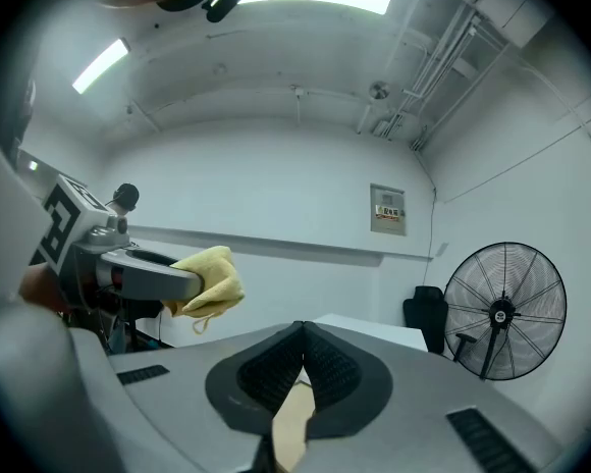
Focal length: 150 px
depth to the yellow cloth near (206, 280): 0.15 m.
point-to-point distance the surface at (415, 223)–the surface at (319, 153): 1.35 m.
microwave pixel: Not in frame.
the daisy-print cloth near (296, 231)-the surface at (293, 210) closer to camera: Not in this picture.
